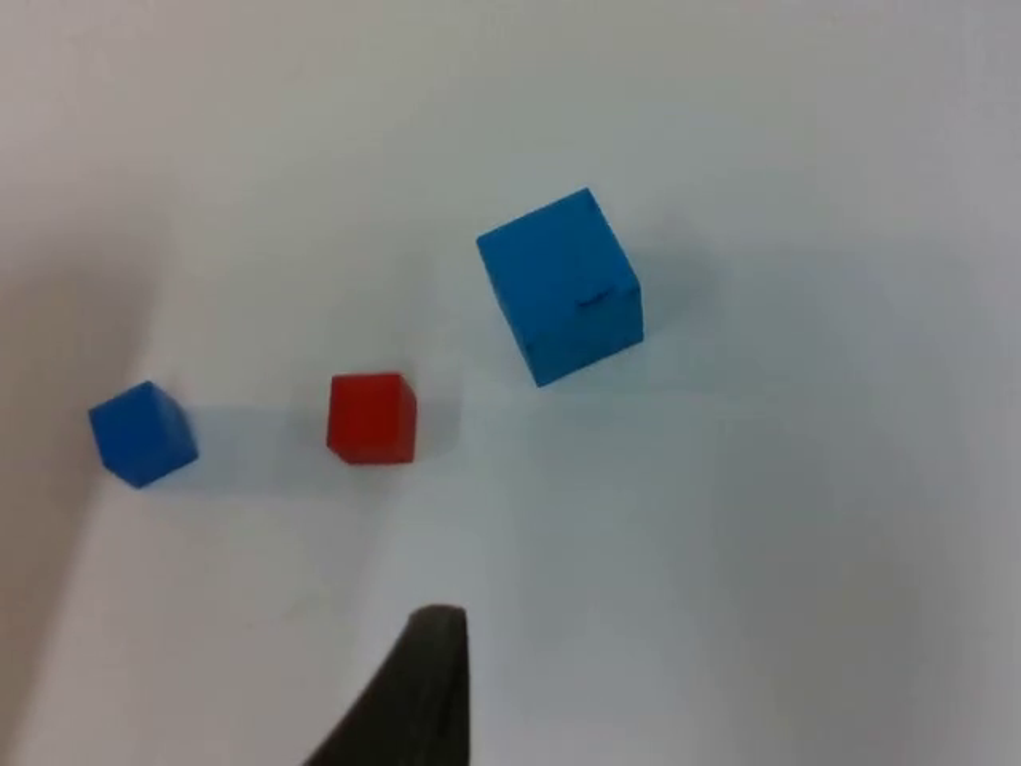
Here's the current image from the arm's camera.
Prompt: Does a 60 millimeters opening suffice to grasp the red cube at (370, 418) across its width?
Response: yes

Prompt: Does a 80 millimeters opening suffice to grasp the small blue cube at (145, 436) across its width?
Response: yes

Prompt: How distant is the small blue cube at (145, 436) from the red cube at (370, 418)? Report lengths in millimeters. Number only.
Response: 94

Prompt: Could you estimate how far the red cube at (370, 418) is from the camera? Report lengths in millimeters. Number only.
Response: 385

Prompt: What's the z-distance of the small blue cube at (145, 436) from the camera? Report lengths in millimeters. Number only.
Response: 398

